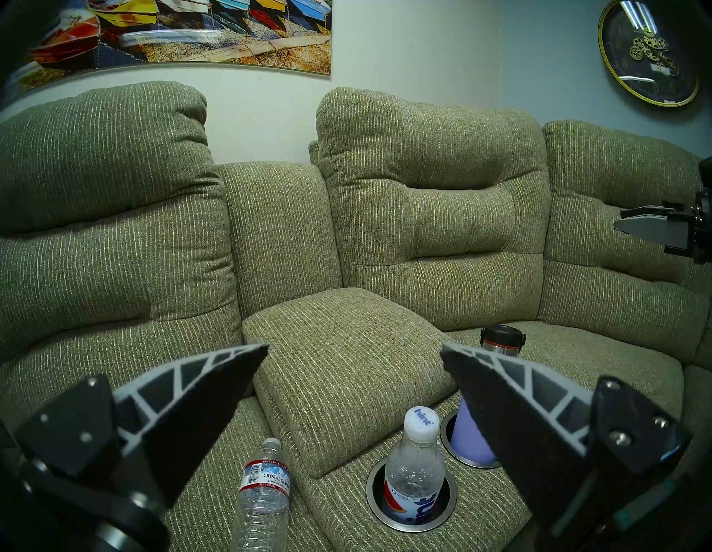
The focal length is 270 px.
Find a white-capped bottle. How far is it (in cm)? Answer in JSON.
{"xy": [416, 462], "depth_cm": 25.6}
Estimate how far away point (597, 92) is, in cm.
95.8
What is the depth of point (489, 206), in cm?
74.7
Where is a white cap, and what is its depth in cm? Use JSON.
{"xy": [421, 424], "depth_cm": 25.2}
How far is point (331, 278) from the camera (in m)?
0.753
